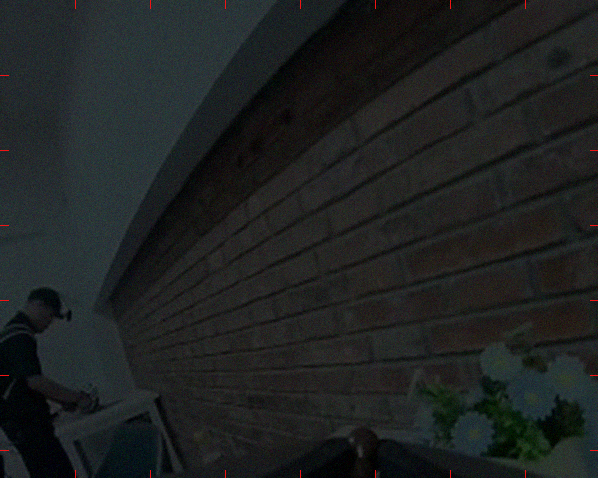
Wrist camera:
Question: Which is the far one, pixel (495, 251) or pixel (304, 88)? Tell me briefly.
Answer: Pixel (304, 88) is the more distant one.

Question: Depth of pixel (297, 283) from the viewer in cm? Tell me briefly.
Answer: Roughly 70.0 centimetres.

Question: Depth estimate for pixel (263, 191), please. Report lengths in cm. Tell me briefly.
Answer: About 75.2 centimetres from the camera.

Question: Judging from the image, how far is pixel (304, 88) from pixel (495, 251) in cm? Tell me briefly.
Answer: That's roughly 43.8 centimetres.

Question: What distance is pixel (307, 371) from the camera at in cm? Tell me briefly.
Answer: Roughly 71.6 centimetres from the viewpoint.

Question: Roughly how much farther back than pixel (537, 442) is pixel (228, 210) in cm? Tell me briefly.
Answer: Pixel (228, 210) sits 67.2 centimetres further back.

